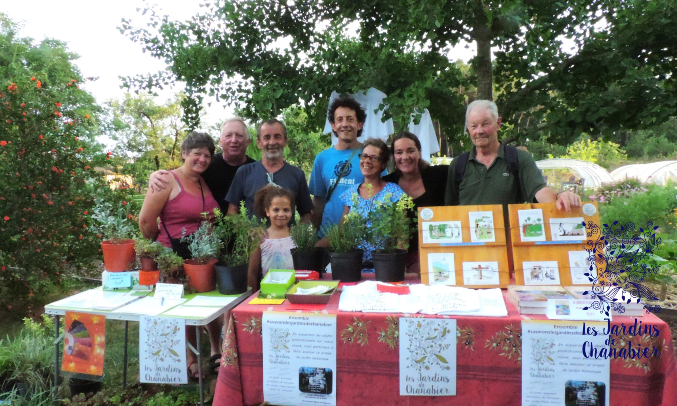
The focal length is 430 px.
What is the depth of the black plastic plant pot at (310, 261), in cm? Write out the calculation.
Edges: (292, 256), (324, 256)
True size ≈ 17.3 cm
Size in pixels = 324 − 292 = 32 px
Depth = focal length × true size ÷ size in pixels = 430 × 17.3 ÷ 32 = 232.5 cm
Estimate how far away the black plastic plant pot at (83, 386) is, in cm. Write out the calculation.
Edges: (69, 387), (102, 383)
True size ≈ 18.9 cm
Size in pixels = √((102 − 69)² + (387 − 383)²) = 33 px
Depth = focal length × true size ÷ size in pixels = 430 × 18.9 ÷ 33 = 246.3 cm
